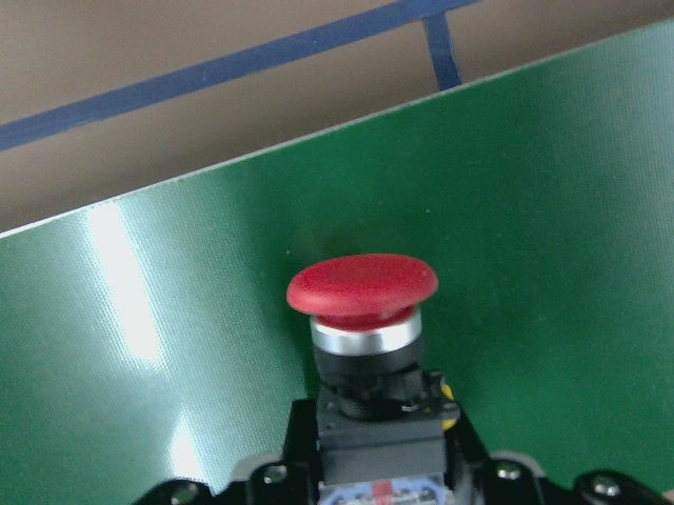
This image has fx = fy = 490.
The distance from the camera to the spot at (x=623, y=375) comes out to 16 centimeters.
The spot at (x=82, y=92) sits 21 centimeters from the camera.
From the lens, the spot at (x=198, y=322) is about 15 centimeters away.
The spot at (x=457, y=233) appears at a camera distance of 15 centimeters.
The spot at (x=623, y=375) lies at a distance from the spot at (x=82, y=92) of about 23 centimeters.
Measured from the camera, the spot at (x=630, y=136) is 15 centimeters away.
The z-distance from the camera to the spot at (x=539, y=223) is 15 centimeters.
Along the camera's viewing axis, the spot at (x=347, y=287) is 13 centimeters out.
